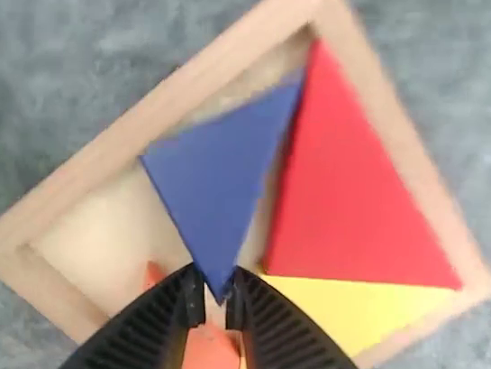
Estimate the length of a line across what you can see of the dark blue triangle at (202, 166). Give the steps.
Actual size: about 3.4 cm
Endpoints: (149, 146), (261, 189)
Size in the image = sqrt((261 - 149)^2 + (189 - 146)^2) = 120 px
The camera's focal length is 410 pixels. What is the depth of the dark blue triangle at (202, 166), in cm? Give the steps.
Distance from the camera = focal length * actual size / size in the image = 410 * 3.4 / 120 = 11.6 cm
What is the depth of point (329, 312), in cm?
14.4
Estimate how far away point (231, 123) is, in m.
0.11
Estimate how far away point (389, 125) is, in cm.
11.9
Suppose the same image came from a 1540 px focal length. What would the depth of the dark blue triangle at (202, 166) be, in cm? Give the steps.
Distance from the camera = focal length * actual size / size in the image = 1540 * 3.4 / 120 = 43.6 cm
